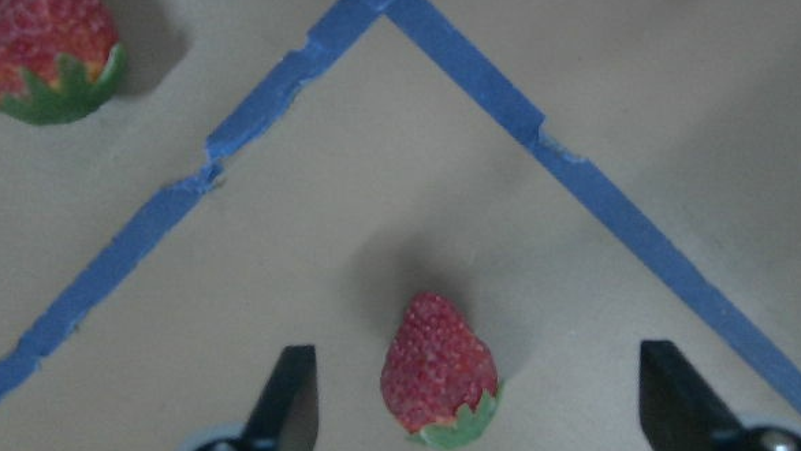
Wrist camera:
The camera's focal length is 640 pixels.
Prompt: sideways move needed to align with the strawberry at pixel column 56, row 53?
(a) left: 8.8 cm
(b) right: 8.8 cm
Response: a

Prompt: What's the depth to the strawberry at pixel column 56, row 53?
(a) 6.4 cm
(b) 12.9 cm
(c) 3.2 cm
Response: b

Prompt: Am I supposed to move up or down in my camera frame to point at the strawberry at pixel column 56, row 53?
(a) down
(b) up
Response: b

